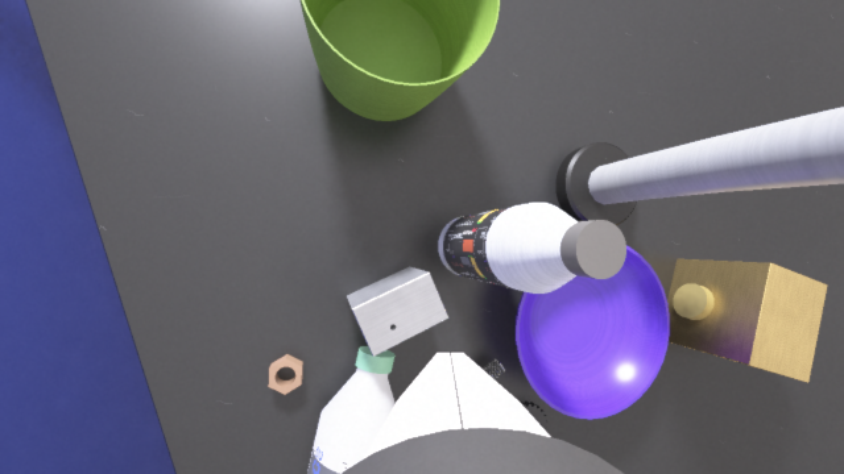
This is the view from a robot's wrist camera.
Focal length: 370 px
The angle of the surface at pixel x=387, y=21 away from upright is 90 deg.
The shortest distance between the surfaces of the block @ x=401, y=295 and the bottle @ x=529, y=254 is 1.2 in.
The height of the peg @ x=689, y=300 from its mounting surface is 0.4 in.
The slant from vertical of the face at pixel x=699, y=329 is 0 deg.
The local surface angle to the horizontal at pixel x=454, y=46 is 83 deg.
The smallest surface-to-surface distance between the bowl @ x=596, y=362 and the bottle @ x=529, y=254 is 0.9 in.
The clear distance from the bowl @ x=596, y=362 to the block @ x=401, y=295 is 2.8 in.
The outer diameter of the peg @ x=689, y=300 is 1.5 in.
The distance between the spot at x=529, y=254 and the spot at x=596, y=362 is 9.6 in.
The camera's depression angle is 75 deg.
